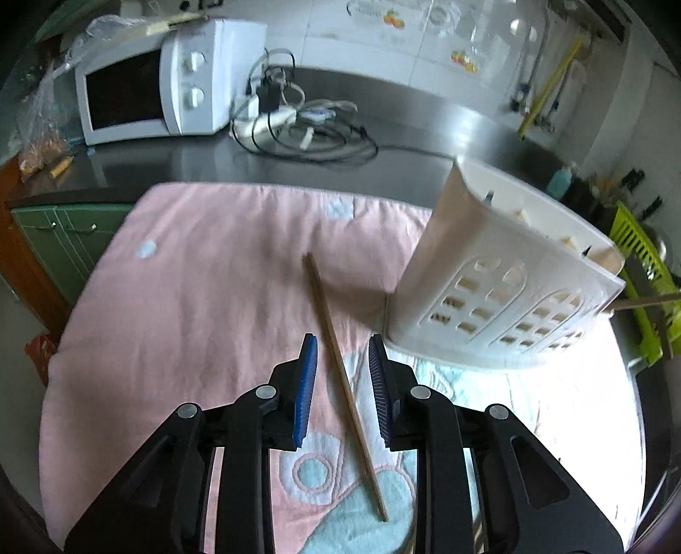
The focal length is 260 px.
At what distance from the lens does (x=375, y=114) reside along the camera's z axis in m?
0.695

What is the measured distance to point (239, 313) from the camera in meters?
0.202

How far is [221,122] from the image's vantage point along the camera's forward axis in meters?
0.425

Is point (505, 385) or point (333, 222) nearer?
point (505, 385)

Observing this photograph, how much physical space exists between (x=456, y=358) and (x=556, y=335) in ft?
0.296

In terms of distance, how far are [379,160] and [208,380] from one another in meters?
0.460

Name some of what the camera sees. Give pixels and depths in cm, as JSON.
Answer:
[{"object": "pink cloth", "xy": [192, 277], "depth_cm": 21.2}, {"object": "chopstick", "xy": [345, 384], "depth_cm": 18.1}]

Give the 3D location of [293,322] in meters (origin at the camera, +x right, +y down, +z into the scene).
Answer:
(-0.040, 0.038, 0.207)

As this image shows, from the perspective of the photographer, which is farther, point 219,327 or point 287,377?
point 219,327

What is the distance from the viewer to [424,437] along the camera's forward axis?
6.1cm

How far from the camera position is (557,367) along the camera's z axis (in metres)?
0.220

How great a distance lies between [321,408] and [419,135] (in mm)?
728

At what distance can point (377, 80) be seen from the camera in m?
0.613

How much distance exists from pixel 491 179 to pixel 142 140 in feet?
2.172

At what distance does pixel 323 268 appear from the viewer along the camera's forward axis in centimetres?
24.9

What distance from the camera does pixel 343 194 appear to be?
36.7cm

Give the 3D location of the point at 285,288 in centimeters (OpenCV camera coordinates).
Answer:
(-5.0, 1.2, 22.6)

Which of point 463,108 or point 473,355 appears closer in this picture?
point 473,355
